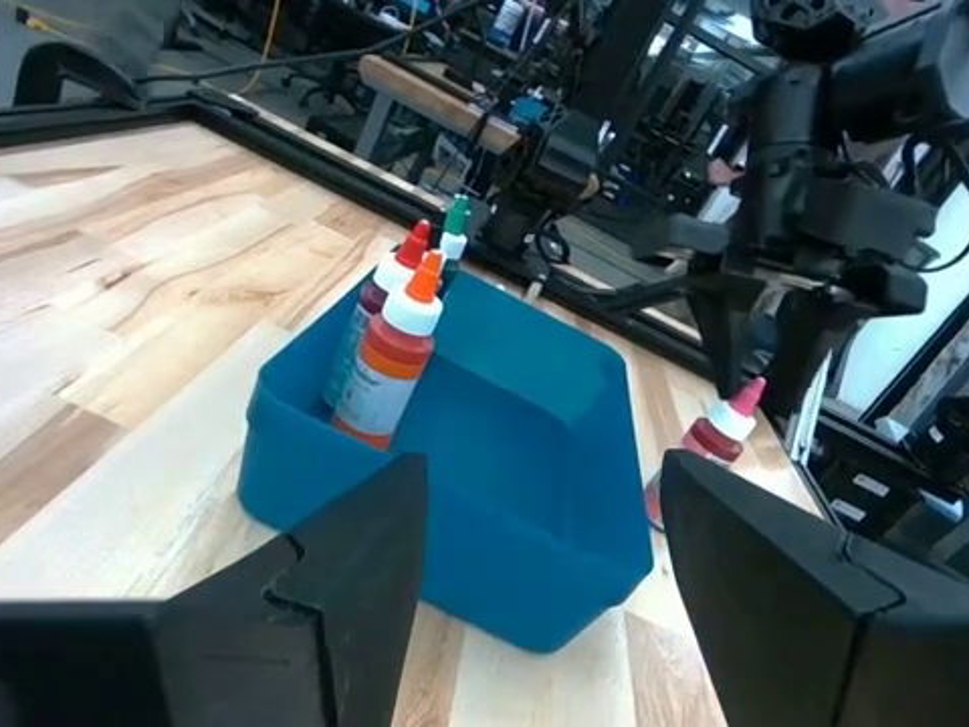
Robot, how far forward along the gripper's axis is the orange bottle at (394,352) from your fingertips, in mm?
Around 208 millimeters forward.
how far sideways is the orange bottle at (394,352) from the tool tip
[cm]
Close to 5.8 centimeters left.
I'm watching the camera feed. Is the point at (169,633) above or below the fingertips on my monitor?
In the image, the point at (169,633) is below the fingertips.
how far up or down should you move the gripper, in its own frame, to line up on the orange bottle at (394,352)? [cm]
Move 4.6 centimeters down.
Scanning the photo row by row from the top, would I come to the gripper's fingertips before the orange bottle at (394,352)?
No.
